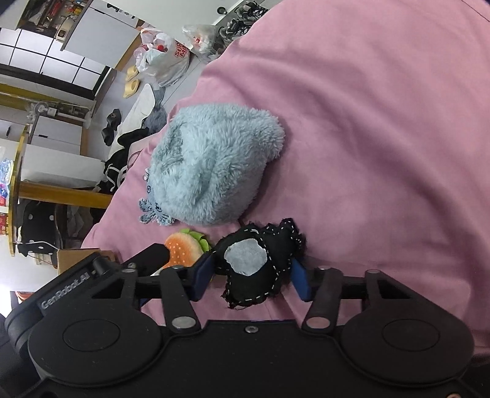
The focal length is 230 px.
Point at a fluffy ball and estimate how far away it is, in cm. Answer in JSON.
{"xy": [211, 165], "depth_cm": 12.5}
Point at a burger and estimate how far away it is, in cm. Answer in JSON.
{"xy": [184, 248], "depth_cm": 18.0}
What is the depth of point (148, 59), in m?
0.876
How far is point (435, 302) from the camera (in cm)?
8.6
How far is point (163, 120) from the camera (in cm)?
108.1
